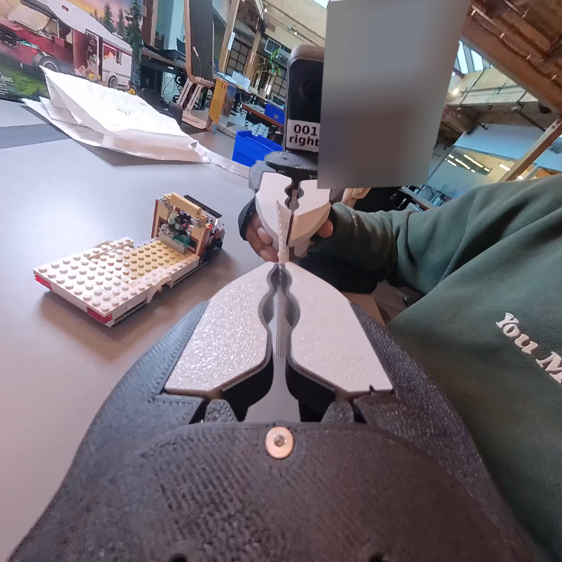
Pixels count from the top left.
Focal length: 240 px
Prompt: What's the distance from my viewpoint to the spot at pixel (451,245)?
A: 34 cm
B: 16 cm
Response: A

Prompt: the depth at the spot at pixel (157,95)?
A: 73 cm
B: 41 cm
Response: A

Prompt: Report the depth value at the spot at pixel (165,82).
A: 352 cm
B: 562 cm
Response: A

